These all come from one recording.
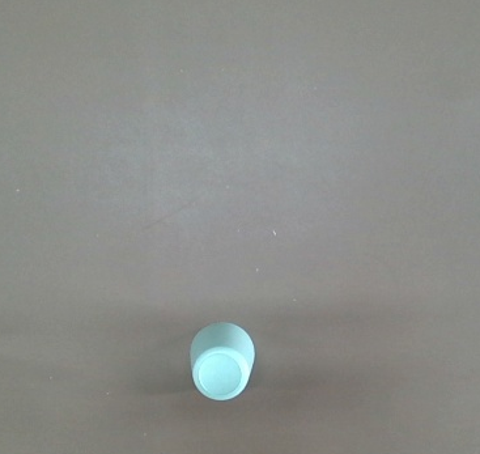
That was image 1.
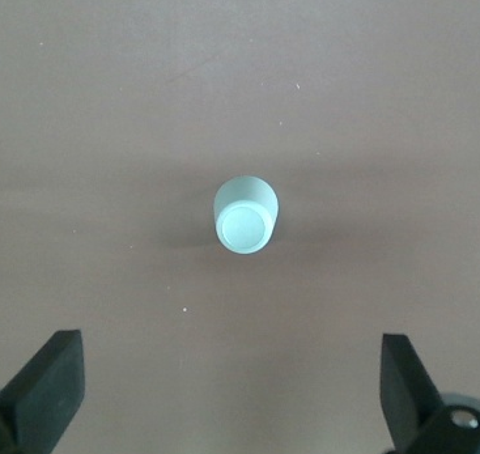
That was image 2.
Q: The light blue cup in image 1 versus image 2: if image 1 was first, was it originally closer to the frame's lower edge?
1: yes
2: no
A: 1: yes
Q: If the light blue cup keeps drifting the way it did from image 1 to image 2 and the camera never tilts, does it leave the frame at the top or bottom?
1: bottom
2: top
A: 2: top
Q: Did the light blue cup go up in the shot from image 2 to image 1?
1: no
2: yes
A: 1: no
